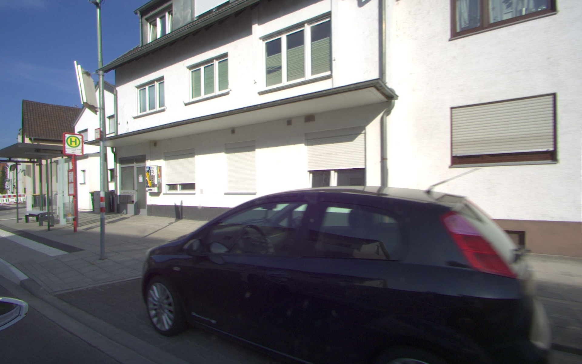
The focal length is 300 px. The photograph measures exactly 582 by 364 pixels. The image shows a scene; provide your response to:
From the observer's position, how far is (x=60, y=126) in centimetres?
2979

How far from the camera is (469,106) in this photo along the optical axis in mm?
6587

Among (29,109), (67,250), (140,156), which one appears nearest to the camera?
(67,250)

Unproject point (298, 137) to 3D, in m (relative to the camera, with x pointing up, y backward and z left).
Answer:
(1.36, -8.39, -0.19)

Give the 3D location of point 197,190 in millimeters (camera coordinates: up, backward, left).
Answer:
(-105, -10840, 3428)

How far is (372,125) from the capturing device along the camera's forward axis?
23.6 ft

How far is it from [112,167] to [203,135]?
350 inches

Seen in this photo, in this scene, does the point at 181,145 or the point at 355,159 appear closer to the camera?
the point at 355,159

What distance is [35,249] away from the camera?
21.5ft

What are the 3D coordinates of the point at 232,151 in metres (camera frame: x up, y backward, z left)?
(1.15, -9.96, 1.99)

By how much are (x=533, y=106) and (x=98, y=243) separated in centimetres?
982

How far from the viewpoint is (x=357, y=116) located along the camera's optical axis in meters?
7.44

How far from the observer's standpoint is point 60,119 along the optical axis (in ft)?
100

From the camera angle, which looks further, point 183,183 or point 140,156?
point 140,156

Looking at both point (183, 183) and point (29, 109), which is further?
point (29, 109)

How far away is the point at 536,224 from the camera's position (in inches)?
232

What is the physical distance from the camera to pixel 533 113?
5960 mm

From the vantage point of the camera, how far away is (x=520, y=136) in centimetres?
606

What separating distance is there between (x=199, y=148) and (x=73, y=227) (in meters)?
4.71

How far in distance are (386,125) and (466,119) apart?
169 centimetres

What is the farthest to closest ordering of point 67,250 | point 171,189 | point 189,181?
point 171,189, point 189,181, point 67,250

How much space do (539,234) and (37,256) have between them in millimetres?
9982

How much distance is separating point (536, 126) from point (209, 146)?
9.03m
